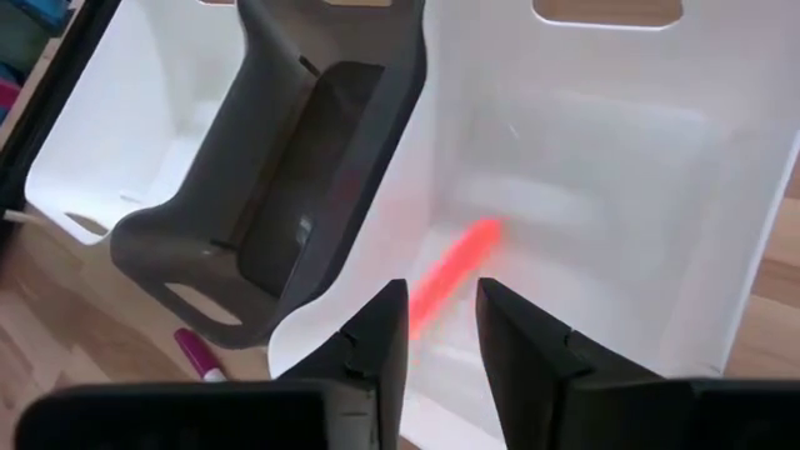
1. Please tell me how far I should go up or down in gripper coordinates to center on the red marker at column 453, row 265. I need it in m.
Down by 0.040 m
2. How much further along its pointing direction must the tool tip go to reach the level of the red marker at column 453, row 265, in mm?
98 mm
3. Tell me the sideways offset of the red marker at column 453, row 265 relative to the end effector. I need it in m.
Right by 0.014 m
